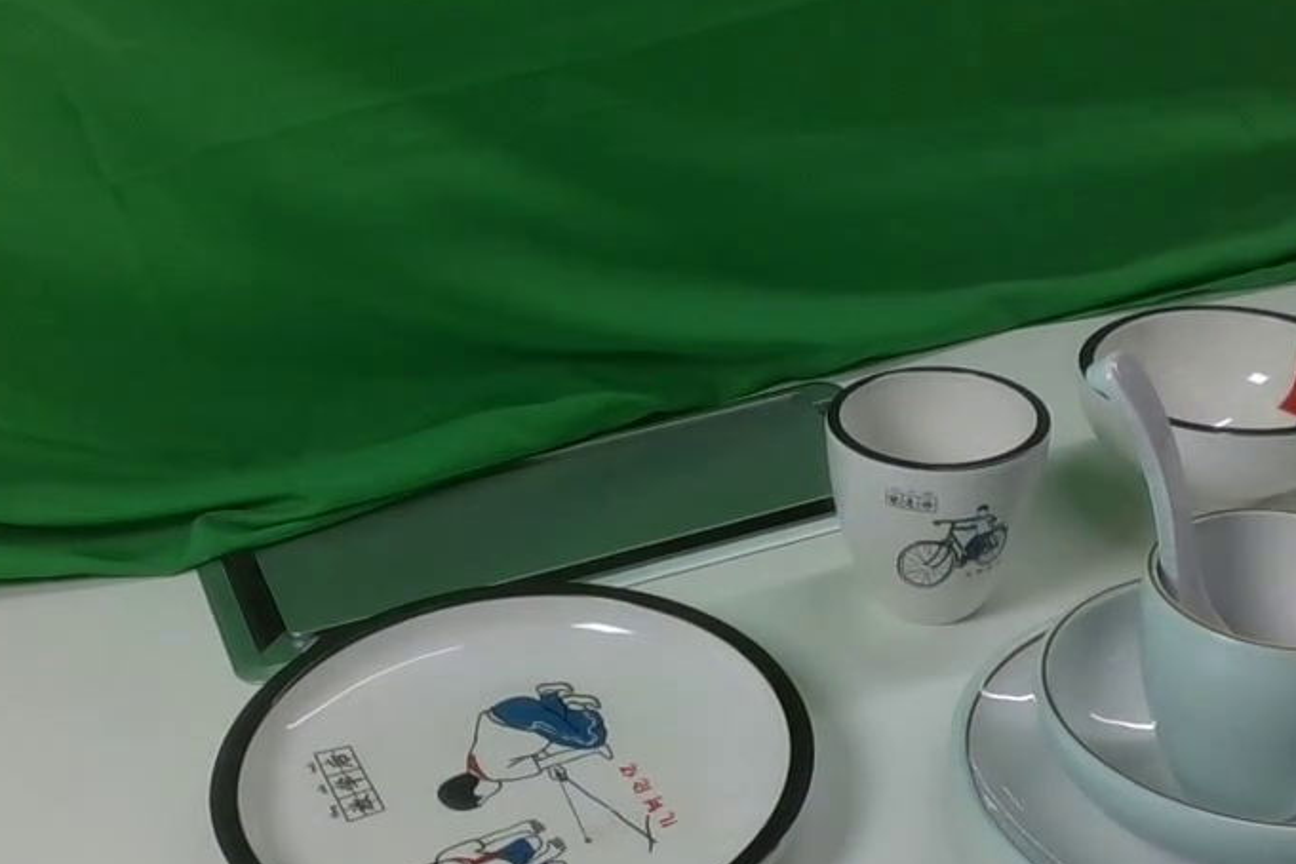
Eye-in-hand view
How wide should I open the fingers to get around the cup at pixel (939, 432)? (Unit: centimetres) ~7 centimeters
Estimate the distance from the camera to the bowl at pixel (1268, 385). (Unit: centimetres) ~70 centimeters
